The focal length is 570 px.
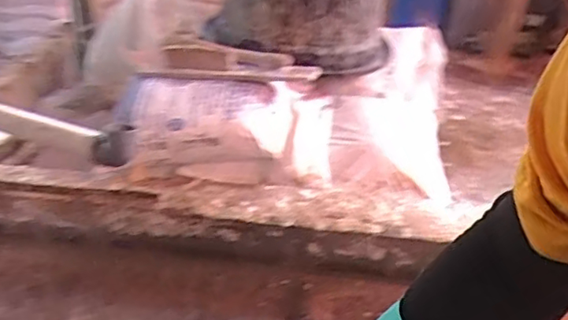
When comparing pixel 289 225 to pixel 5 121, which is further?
pixel 289 225

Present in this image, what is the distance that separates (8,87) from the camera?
226.5 centimetres

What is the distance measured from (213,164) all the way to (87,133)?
21.88 inches

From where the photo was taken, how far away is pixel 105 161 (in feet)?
3.511

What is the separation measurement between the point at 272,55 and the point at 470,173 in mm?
1007

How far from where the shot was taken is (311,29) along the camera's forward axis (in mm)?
1726

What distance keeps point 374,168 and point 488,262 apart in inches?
46.71

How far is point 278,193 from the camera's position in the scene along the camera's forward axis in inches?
62.32

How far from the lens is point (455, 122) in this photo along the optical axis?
2.567 metres

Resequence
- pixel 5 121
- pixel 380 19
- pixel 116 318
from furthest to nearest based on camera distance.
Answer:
pixel 380 19 → pixel 116 318 → pixel 5 121

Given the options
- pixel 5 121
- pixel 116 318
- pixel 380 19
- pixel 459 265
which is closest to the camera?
pixel 459 265

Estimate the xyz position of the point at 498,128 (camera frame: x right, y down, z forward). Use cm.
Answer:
(92.0, -13.4, 257.0)

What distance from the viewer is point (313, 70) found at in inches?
67.35

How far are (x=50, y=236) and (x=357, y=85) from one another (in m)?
1.087

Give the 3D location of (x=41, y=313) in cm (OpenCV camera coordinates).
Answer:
(-72.3, 45.6, 162.2)

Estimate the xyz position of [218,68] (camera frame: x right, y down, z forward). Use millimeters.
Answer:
(-198, -276, 1730)

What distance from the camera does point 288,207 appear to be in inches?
61.17

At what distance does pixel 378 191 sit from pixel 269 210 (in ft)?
1.034

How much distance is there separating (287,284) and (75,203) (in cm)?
64.1

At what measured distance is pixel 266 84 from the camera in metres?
1.676

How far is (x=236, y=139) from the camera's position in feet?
5.262

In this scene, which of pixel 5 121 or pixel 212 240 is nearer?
pixel 5 121

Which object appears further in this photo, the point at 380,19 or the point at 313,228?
the point at 380,19
